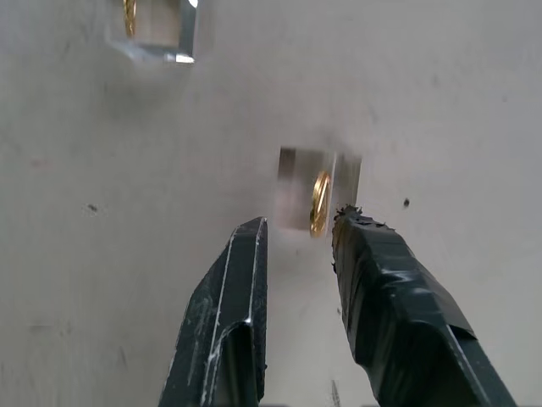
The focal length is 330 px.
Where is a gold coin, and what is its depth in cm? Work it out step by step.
Location: (320, 191)
Edge pixels: (316, 237), (324, 171)
Apparent size = sqrt((324 - 316)**2 + (237 - 171)**2) = 66 px
Real size ~ 2.4 cm
Distance from the camera = focal length * real size / apparent size = 330 * 2.4 / 66 = 12.0 cm
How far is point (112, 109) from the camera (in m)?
0.133
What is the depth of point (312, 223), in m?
0.125
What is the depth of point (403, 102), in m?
0.125
